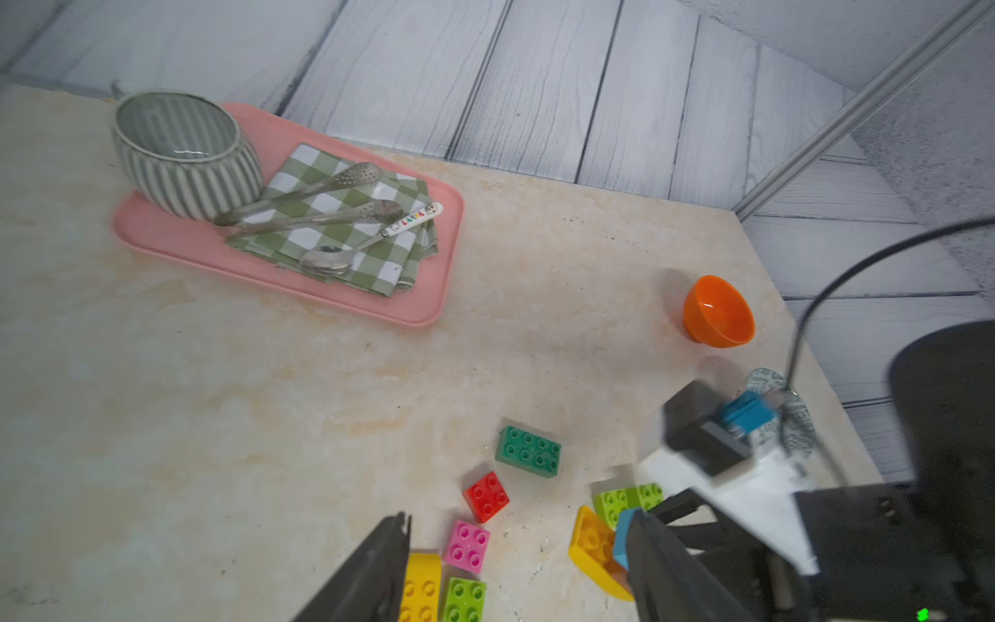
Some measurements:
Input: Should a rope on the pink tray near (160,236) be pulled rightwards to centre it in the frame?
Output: yes
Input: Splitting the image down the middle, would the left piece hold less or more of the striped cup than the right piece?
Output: more
